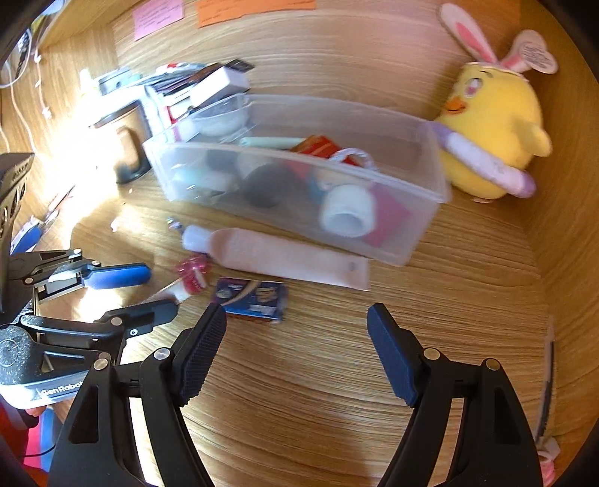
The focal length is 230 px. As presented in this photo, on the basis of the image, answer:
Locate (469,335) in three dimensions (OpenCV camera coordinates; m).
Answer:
(0.127, 0.063, 0.125)

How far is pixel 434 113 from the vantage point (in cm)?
26.5

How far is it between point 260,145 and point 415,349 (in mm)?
217

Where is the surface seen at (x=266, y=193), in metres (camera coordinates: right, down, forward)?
(-0.022, -0.042, 0.170)

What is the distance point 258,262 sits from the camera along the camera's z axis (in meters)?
0.167

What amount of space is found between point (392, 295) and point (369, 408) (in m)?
0.080

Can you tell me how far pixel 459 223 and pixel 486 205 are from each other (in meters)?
0.080

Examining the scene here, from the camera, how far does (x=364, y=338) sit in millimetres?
134

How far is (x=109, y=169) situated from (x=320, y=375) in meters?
0.382

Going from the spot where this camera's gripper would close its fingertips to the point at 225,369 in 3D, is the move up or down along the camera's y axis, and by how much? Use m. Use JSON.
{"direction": "down", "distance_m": 0.038}

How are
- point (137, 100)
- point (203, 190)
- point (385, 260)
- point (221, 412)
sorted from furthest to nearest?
point (137, 100)
point (203, 190)
point (385, 260)
point (221, 412)

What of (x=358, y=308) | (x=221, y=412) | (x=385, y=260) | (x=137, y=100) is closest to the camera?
(x=221, y=412)

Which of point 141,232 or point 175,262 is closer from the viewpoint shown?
point 175,262

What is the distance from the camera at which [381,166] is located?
260mm

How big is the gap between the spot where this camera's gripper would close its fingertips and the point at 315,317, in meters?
0.022

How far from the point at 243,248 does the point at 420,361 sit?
0.459 ft

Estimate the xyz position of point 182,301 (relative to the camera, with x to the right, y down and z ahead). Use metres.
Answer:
(-0.084, 0.040, 0.155)

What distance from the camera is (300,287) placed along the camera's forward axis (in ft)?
0.528

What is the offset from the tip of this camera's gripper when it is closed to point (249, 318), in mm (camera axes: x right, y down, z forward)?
(-32, 10, 18)

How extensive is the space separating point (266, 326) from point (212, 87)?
0.333 meters

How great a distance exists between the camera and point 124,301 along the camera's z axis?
0.154 metres

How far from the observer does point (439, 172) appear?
124 mm

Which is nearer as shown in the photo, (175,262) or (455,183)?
(175,262)

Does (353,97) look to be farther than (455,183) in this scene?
Yes

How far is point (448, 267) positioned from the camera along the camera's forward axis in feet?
0.538

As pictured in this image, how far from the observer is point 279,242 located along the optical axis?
175 mm

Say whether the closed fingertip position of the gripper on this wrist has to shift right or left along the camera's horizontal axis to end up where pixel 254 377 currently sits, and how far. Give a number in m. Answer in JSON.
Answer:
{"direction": "left", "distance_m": 0.025}
